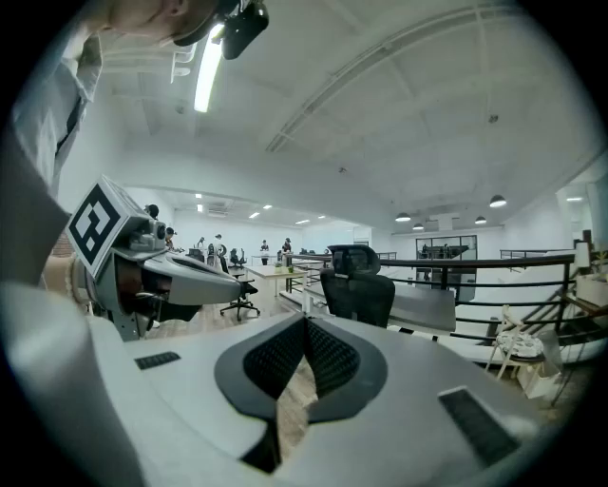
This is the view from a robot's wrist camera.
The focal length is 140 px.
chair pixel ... (x=357, y=291)
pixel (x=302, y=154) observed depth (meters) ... 3.09
